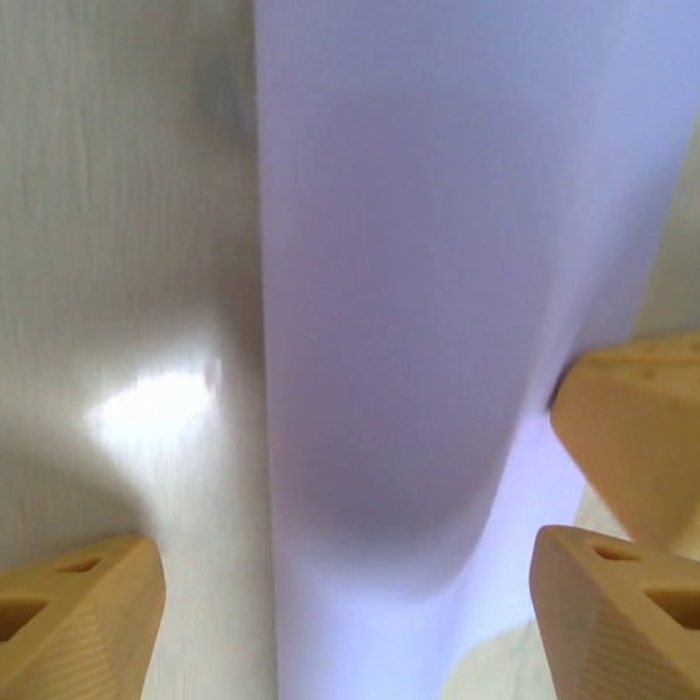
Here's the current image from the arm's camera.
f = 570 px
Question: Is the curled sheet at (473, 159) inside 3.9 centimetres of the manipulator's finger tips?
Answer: No

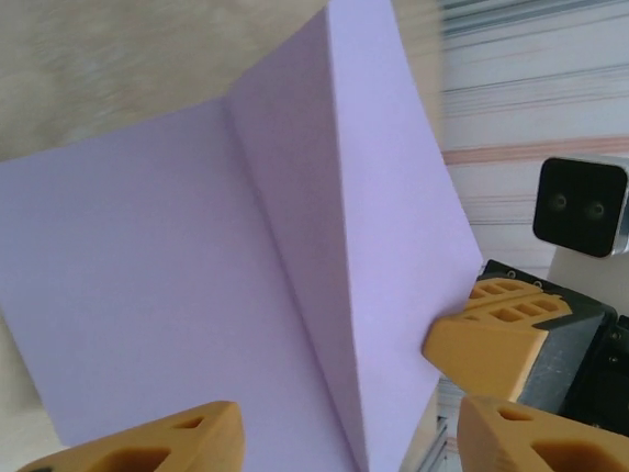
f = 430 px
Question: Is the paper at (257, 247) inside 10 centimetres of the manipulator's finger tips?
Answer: Yes

